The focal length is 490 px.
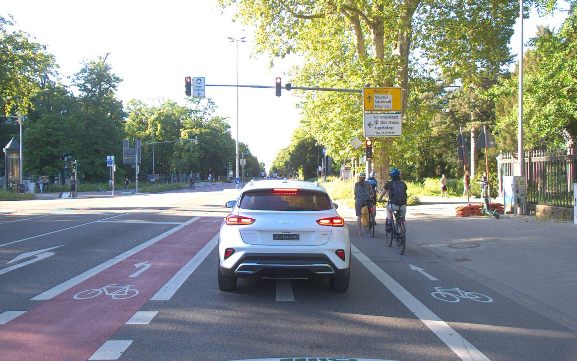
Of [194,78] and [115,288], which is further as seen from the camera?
[194,78]

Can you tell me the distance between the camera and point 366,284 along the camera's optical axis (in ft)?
23.7

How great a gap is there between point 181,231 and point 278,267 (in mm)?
8421

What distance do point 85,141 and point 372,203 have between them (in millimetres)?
55617

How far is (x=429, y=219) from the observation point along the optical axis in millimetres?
16700

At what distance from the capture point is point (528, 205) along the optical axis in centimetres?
1631

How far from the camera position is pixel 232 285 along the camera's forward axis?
6094 millimetres

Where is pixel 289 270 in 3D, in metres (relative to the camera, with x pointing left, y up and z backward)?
(0.05, -1.10, -6.03)

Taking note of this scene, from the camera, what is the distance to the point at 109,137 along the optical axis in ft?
211

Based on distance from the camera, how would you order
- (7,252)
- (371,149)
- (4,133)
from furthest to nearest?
(4,133)
(371,149)
(7,252)

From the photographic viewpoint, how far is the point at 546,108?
53.9ft

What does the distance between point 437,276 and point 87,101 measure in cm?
6095

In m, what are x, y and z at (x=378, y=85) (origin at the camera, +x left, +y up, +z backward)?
(-4.59, 4.69, -26.08)

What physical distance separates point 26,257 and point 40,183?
49596 millimetres

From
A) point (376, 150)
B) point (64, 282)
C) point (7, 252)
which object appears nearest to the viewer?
point (64, 282)

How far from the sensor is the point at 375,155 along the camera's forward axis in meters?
25.0

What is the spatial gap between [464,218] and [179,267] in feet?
36.0

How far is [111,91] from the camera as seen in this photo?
66.5 m

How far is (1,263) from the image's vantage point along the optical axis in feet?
28.0

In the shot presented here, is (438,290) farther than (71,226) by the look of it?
No

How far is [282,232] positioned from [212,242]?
19.4 feet

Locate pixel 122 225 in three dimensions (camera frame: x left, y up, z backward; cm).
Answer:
(534, -142, -1520)

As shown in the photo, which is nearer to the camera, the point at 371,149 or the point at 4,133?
the point at 371,149
